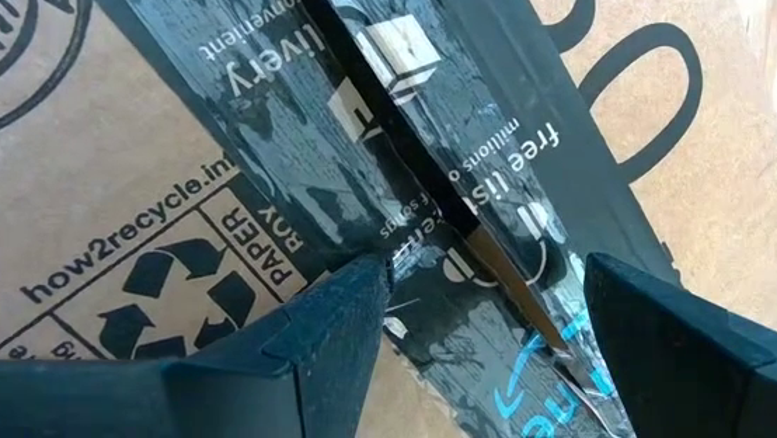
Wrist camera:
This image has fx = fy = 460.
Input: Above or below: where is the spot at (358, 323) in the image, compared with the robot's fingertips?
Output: below
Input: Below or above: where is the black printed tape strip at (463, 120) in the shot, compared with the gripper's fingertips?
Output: above
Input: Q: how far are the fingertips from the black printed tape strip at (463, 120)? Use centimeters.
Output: 4
